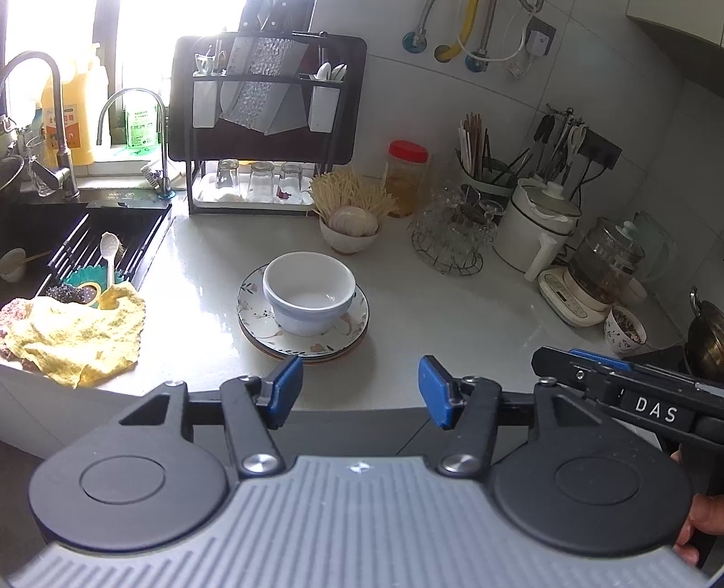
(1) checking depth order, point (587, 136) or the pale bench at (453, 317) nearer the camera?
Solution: the pale bench at (453, 317)
